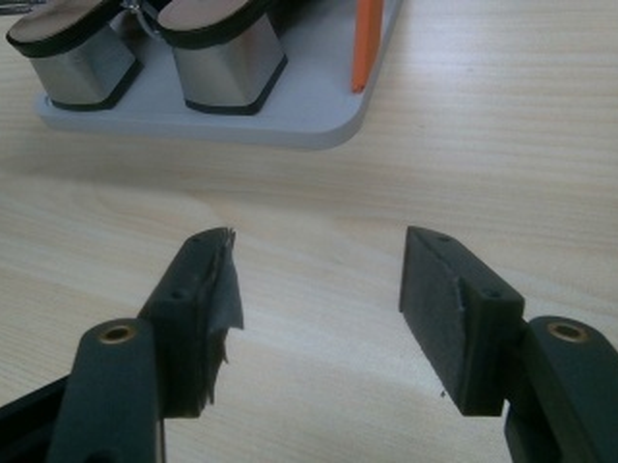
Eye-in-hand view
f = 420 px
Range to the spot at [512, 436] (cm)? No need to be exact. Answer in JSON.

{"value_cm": 7}

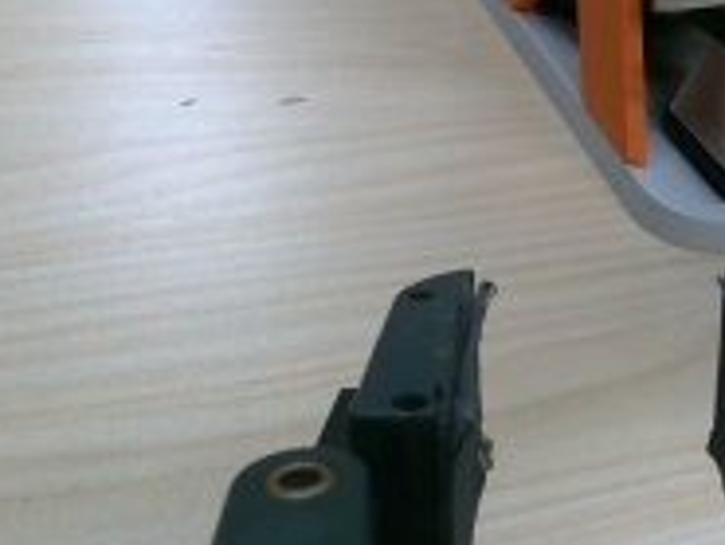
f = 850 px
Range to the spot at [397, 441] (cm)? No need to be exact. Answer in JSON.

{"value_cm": 8}

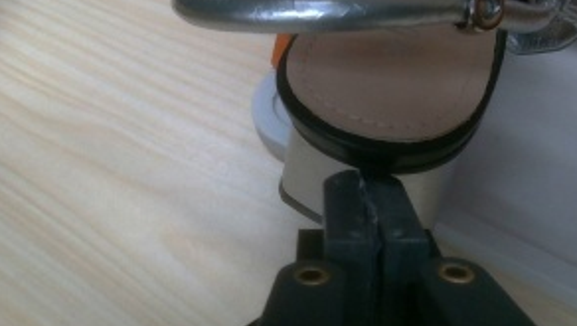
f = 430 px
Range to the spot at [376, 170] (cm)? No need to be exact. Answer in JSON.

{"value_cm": 10}

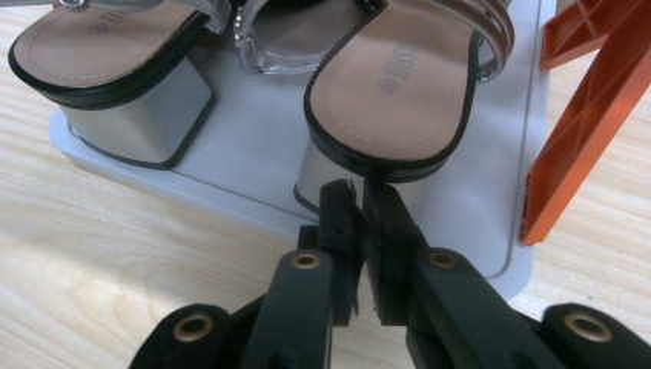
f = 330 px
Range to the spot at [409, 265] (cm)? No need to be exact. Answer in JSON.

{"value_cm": 7}

